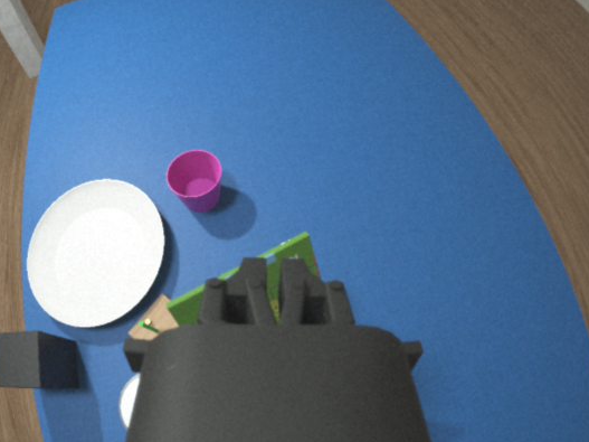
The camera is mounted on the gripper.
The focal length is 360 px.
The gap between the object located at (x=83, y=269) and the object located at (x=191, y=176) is 1.2 inches.
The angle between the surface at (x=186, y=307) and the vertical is 37°.
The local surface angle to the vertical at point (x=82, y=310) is 56°.
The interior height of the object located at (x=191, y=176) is 2.1 inches.
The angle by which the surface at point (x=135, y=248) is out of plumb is 90°.
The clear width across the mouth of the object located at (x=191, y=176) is 2.5 inches.
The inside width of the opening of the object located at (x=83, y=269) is 7.7 inches.
